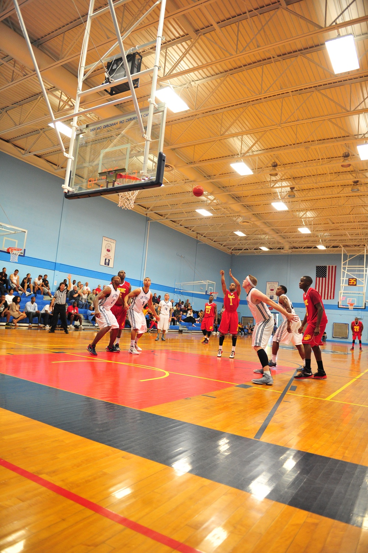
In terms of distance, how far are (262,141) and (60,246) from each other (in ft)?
35.4

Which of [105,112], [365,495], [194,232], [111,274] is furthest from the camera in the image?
[194,232]

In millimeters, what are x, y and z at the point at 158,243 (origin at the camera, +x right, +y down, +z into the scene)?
(-1759, -2337, 25953)

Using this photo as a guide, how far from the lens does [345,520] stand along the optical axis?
1.93 metres

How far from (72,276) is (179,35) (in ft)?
41.2

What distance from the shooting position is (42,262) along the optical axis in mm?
17797

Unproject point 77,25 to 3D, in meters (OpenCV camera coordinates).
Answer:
(-2.95, -6.97, 10.34)

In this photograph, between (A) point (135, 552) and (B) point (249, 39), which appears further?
(B) point (249, 39)

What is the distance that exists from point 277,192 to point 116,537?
68.3 ft

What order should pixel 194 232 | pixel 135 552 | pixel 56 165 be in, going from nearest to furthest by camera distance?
pixel 135 552 < pixel 56 165 < pixel 194 232

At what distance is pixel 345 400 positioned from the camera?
518 cm

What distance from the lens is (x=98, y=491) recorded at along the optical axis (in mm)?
2004

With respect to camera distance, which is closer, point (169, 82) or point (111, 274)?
point (169, 82)

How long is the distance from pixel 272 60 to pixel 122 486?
11.8 m

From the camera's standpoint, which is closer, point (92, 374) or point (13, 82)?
point (92, 374)

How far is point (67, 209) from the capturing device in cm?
1895

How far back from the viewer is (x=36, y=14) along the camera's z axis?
33.4 feet

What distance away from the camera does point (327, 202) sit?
2116 centimetres

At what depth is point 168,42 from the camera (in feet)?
34.8

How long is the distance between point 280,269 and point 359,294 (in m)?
6.82

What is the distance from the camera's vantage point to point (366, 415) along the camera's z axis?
437 cm

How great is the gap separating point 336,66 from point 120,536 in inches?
458

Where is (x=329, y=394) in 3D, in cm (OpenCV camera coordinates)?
(217, 176, 554)
